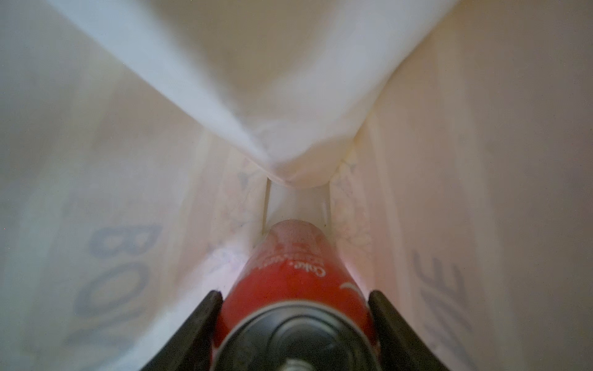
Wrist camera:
How far away from the viewer does the spot at [343, 339] sit? In mm, please. Leave out the unit. Answer: 62
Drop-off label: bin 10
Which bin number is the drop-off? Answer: The drop-off is bin 10.
How far from the spot at [250, 332] is the red soda can seen at [289, 270]? In mm, please. Leave out the unit. Answer: 21
Check whether the distance from the camera to the spot at [313, 352] is below 30 mm. Answer: No.
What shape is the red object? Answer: Cylindrical
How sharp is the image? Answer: Soft and somewhat blurry
From where this photo was taken, how far away is the red soda can seen at [289, 270]? In mm, please. Leave out the unit. Answer: 73
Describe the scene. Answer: A red Coke can is held between dark gripper fingers at the bottom of the view. Around it are pale, cream-coloured surfaces with faint stripes and large faded letters, like the inside of a bag. A white fold hangs down from the top.
